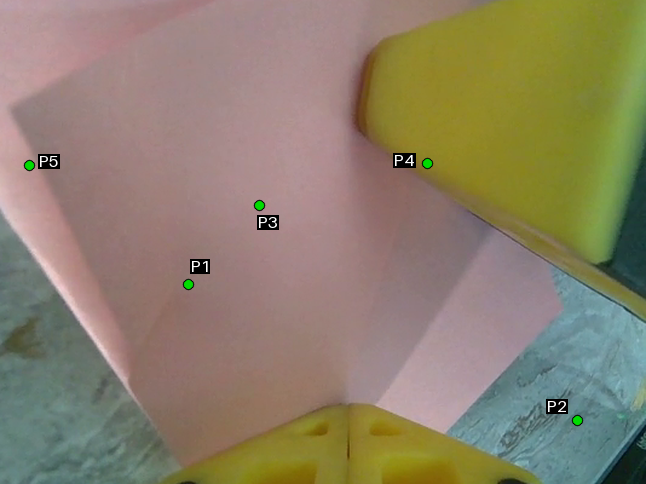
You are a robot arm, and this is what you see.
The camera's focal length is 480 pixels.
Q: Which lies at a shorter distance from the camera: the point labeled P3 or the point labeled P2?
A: point labeled P3
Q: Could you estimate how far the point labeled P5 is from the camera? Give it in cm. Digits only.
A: 5.0
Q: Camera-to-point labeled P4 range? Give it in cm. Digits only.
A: 6.6
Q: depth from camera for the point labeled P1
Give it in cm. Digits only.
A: 6.5
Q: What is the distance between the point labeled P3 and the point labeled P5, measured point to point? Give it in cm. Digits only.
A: 2.9
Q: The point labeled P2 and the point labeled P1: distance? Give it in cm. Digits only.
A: 19.3
